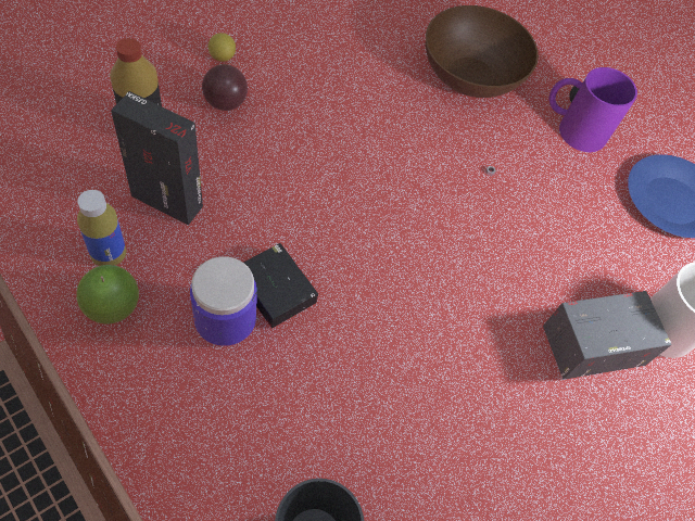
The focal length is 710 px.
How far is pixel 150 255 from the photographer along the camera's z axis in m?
0.928

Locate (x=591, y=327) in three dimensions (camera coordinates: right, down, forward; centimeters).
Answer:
(30.0, 8.2, 87.3)

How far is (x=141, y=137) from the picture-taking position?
83.8 cm

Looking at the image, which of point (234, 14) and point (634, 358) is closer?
point (634, 358)

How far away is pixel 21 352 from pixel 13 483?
0.148 metres

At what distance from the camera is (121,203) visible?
3.161 ft

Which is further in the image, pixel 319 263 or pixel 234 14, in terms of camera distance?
pixel 234 14

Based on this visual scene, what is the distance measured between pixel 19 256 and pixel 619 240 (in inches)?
32.48

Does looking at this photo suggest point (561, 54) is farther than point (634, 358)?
Yes

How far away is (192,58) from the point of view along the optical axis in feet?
3.658

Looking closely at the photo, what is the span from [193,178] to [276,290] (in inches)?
6.96

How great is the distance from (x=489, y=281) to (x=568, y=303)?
120 mm

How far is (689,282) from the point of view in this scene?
3.052 ft

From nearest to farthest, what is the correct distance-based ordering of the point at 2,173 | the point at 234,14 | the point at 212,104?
1. the point at 2,173
2. the point at 212,104
3. the point at 234,14

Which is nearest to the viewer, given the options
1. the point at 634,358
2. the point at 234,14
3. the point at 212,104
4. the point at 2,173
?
the point at 634,358

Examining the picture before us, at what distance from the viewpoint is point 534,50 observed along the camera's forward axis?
3.696 feet

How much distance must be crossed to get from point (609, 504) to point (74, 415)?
60.8 cm

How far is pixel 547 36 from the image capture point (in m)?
1.242

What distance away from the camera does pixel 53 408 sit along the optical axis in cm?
69.4

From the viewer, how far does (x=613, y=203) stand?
106.7 centimetres

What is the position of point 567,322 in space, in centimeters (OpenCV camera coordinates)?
(27.2, 7.7, 87.9)

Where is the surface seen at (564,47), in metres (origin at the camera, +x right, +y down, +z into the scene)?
(0.376, -0.370, 1.232)

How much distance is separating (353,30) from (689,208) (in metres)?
0.604
